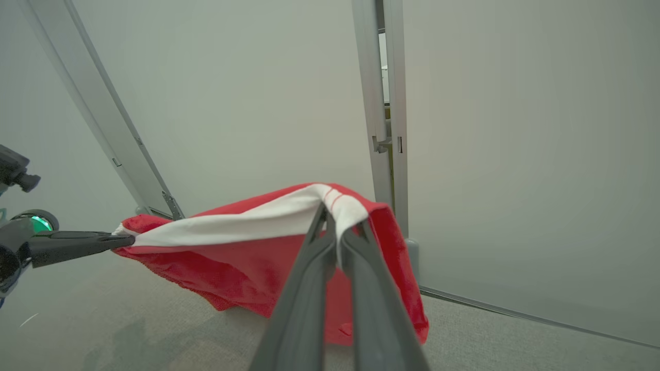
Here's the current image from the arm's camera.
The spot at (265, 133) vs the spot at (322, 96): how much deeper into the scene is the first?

about 109 mm

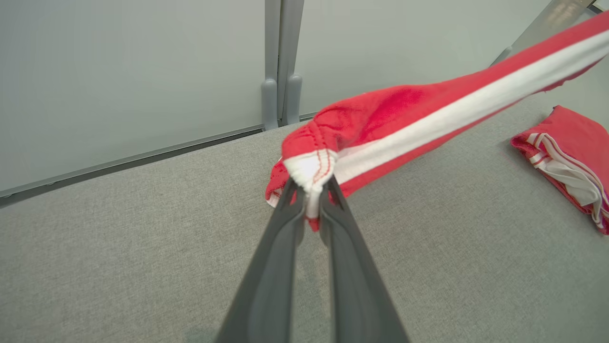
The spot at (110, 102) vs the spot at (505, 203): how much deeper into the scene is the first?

about 135 mm

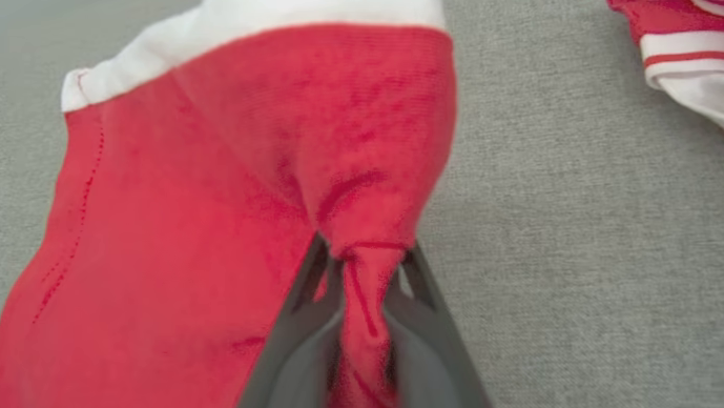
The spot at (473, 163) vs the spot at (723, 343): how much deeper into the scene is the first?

about 51 mm

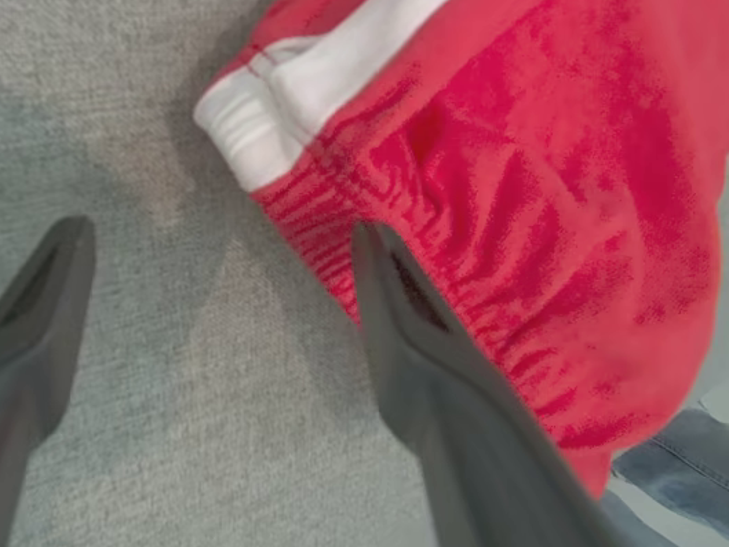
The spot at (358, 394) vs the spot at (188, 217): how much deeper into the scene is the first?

about 62 mm

